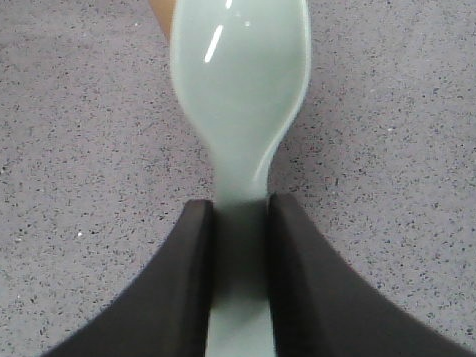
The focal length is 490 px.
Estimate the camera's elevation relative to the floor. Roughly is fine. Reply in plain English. The lens's height over the floor is 38 centimeters.
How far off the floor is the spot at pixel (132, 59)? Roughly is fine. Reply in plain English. Relative to the floor, the height of the spot at pixel (132, 59) is 0 centimeters.
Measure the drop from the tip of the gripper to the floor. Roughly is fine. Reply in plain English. The fingertips are 26 centimeters off the floor.
